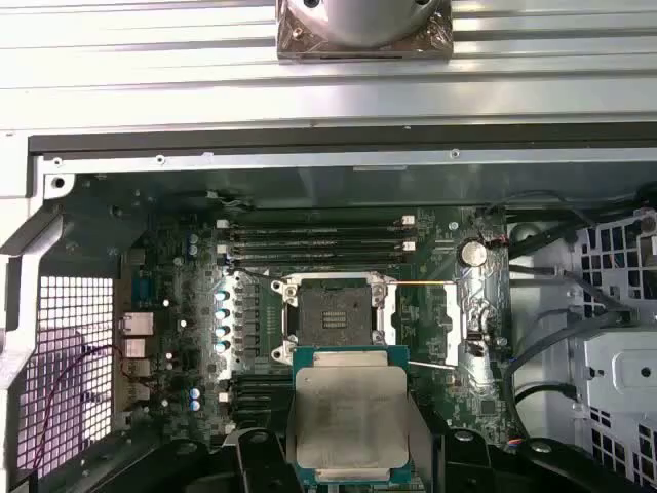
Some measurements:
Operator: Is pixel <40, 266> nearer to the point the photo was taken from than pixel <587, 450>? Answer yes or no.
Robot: yes
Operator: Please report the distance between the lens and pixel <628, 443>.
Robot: around 28.3 centimetres
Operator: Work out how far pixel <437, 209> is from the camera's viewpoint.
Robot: around 33.5 centimetres
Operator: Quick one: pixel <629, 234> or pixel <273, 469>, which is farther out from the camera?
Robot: pixel <629, 234>
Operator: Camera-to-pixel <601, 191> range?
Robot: around 29.7 centimetres
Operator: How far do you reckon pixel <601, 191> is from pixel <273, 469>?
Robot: around 31.1 centimetres
